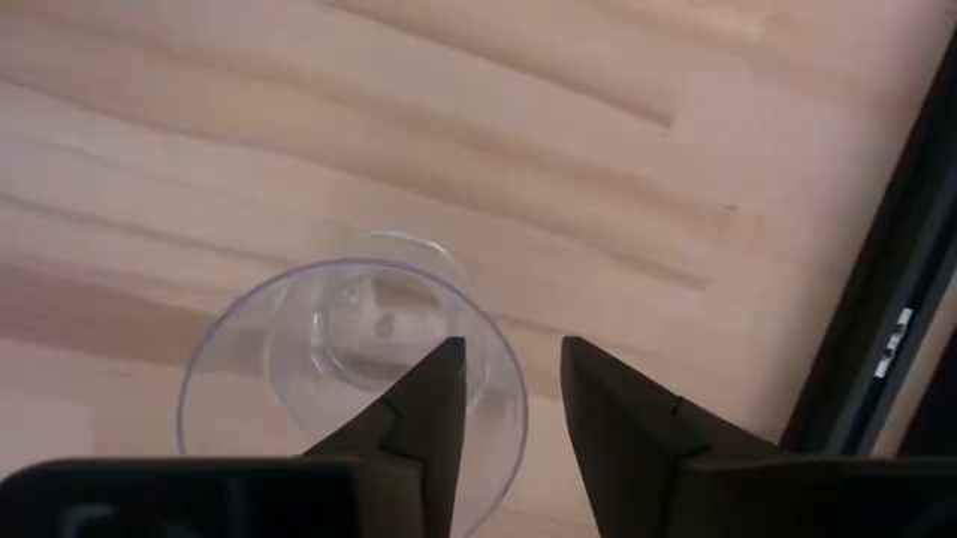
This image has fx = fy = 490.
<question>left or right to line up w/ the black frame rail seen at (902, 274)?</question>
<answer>Right</answer>
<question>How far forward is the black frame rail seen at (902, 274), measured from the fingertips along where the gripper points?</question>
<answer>8.5 cm</answer>
